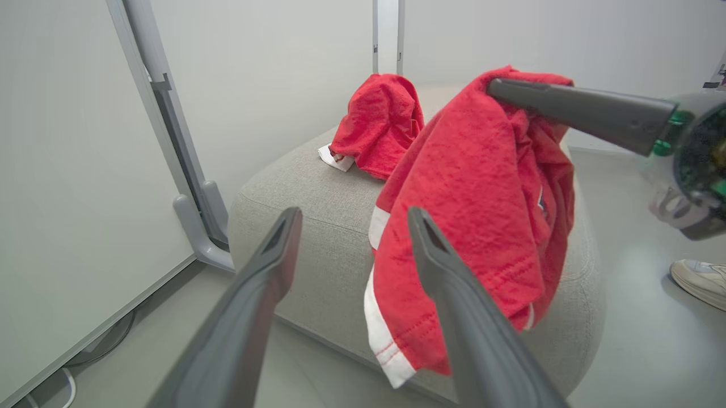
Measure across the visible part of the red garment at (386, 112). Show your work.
Physical span ~ 14.9 cm
Endpoints: (359, 167), (404, 78)
Span in pixels = sqrt((404 - 359)**2 + (167 - 78)**2) = 100 px
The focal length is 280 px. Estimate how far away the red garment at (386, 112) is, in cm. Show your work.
Depth = focal length * physical span / span in pixels = 280 * 14.9 / 100 = 41.7 cm
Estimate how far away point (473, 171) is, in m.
0.146
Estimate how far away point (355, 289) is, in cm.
36.2
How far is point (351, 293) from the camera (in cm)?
36.8
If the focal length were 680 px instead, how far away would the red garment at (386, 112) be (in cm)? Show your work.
Depth = focal length * physical span / span in pixels = 680 * 14.9 / 100 = 101.3 cm
